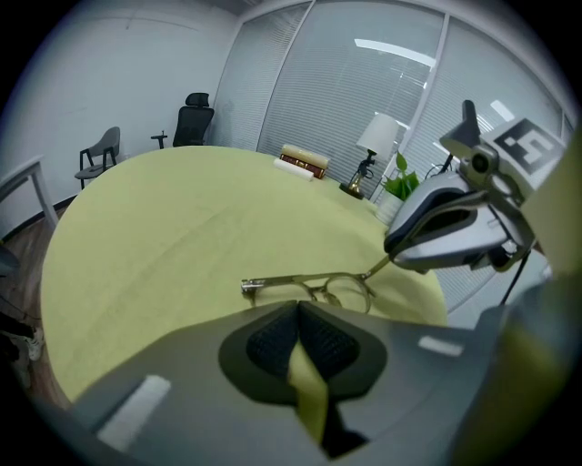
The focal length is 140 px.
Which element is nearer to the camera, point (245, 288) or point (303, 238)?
point (245, 288)

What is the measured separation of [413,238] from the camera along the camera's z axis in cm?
9.4

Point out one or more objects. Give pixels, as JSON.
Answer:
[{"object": "glasses", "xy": [314, 286]}]

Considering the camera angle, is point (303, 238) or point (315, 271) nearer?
point (315, 271)

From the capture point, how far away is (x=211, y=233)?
0.498 ft

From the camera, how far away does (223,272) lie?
12.1 cm

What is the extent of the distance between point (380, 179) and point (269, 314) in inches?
36.24

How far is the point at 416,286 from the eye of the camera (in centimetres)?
19.8

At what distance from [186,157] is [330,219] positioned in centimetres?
47.3

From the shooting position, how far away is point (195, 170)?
0.906ft

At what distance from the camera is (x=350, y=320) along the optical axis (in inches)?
2.65

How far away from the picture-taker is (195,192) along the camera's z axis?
208 mm

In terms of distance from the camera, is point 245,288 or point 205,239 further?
point 205,239

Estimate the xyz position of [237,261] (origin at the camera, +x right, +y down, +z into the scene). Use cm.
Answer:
(-5.8, 3.1, 13.6)

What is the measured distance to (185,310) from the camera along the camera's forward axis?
8.3 centimetres

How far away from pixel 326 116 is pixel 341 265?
102.5 centimetres

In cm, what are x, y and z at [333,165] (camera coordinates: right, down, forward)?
(27.1, -45.7, 86.3)

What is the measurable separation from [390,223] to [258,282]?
46.7 cm
